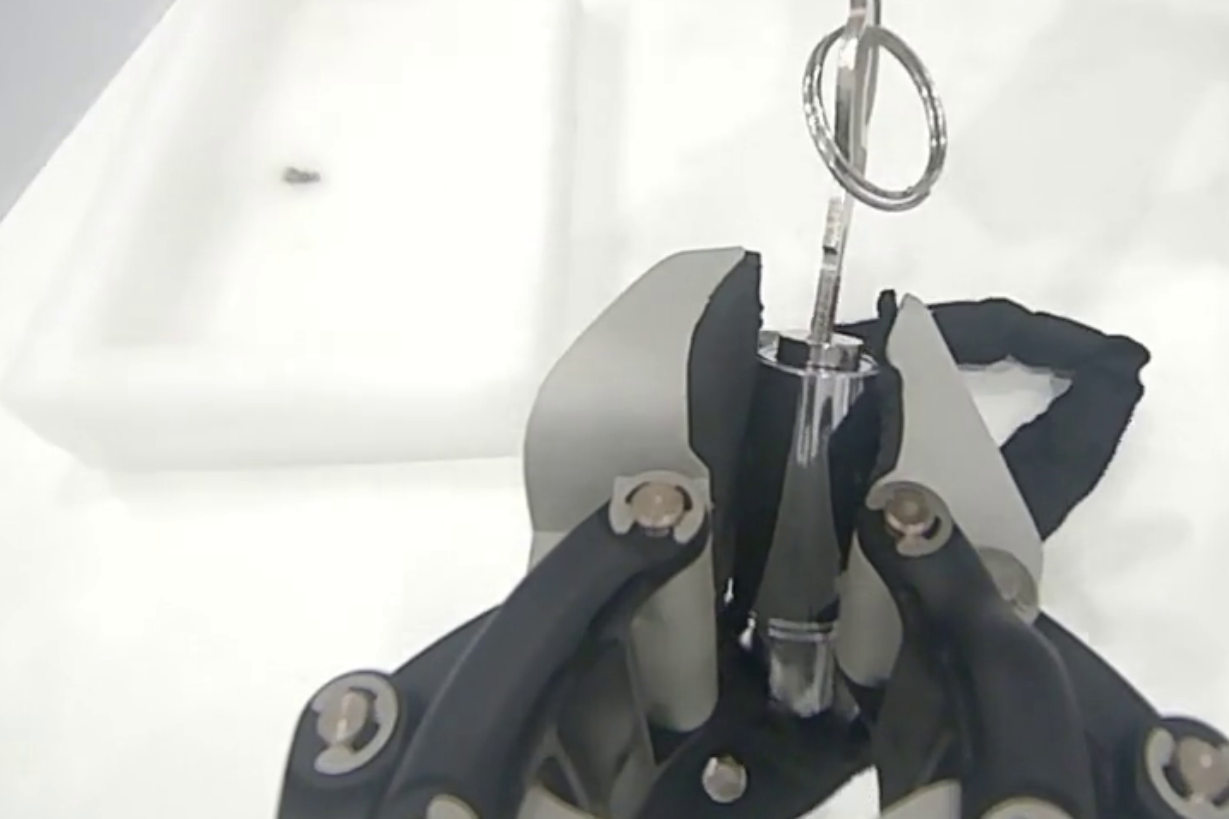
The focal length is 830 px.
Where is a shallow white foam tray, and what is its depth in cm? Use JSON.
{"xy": [317, 256], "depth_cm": 31.0}
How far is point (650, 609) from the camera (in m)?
0.083
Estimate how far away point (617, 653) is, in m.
0.082
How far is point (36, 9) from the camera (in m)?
1.405
